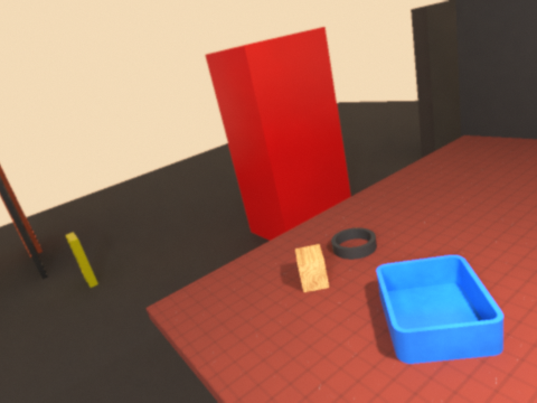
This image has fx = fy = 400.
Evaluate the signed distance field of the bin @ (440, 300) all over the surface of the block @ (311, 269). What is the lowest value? 9.7 cm
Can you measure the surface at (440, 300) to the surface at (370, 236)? 23.2 cm
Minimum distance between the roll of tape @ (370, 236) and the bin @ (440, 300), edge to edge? 12.2 cm
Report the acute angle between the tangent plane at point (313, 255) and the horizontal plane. 2 degrees
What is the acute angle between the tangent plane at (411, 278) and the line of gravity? 0 degrees
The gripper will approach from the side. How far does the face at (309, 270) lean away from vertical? 0 degrees
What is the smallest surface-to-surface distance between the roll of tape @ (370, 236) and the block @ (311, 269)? 5.4 cm
